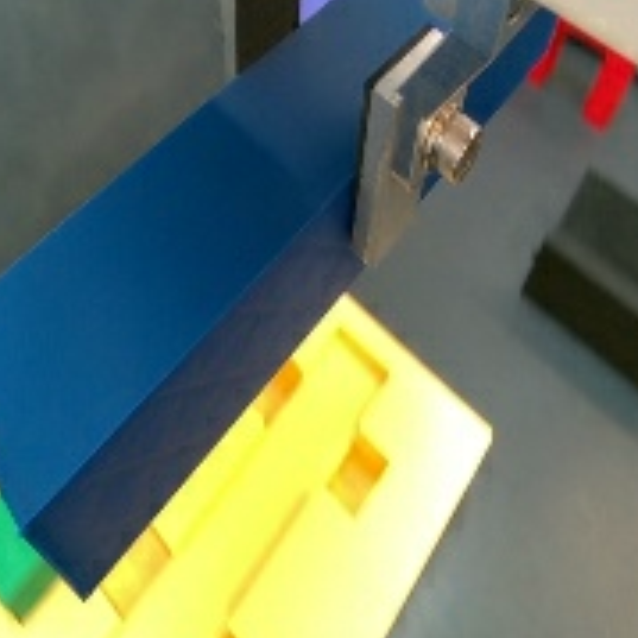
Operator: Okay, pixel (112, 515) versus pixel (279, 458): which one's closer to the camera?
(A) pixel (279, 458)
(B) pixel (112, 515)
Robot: (B)
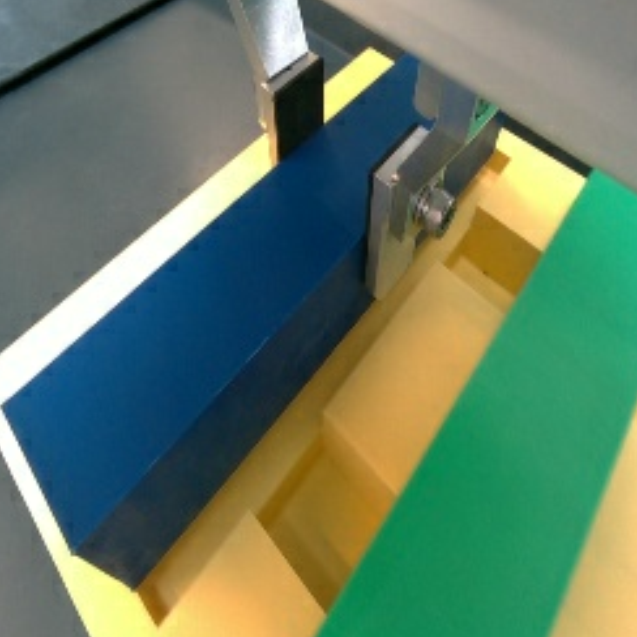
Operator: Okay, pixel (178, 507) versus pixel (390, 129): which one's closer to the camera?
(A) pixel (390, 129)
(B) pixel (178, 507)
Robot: (B)
